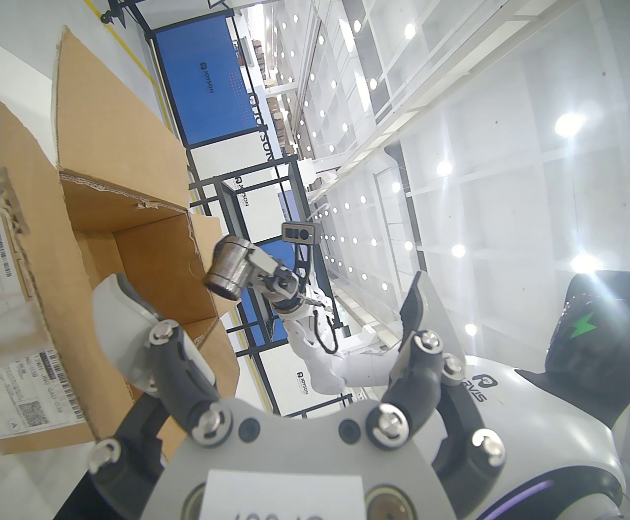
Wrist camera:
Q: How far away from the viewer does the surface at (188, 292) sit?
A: Roughly 0.48 m.
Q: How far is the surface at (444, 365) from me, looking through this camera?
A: Roughly 0.08 m.
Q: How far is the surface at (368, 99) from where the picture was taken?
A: Roughly 4.49 m.
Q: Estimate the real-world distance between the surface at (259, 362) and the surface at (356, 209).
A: Roughly 4.95 m.
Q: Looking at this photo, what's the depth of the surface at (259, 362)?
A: Roughly 2.95 m.
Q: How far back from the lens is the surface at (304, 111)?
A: Roughly 6.03 m.
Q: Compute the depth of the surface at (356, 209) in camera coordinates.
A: Roughly 6.51 m.
